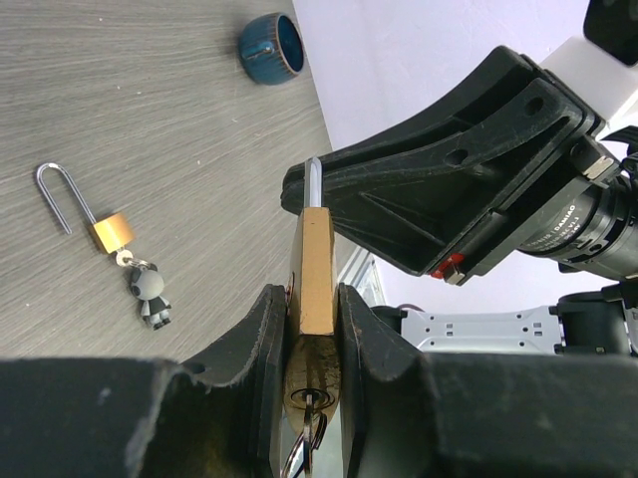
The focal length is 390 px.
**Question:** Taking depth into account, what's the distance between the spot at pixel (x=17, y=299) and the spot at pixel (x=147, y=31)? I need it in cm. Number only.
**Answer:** 27.7

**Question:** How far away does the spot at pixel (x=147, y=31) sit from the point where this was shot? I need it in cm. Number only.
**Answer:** 38.3

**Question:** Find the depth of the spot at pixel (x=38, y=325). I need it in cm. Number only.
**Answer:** 27.1

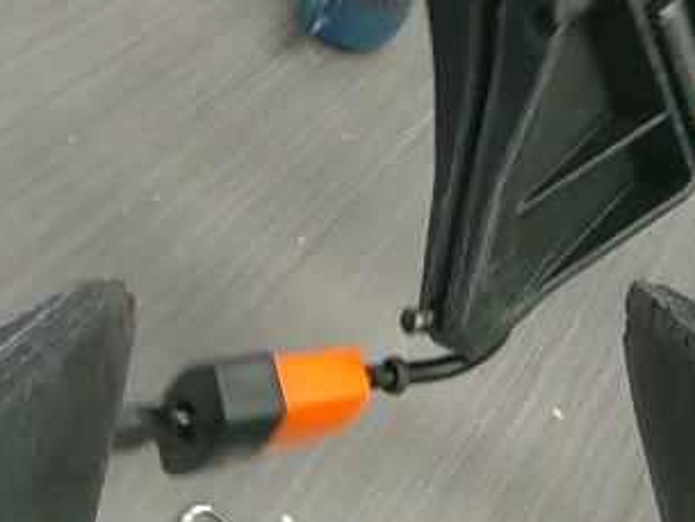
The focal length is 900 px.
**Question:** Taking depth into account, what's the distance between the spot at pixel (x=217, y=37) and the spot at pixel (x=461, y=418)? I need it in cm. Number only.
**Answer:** 31.4

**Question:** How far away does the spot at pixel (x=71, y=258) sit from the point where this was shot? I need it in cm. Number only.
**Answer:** 51.3

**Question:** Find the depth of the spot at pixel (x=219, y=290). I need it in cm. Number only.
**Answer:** 53.2

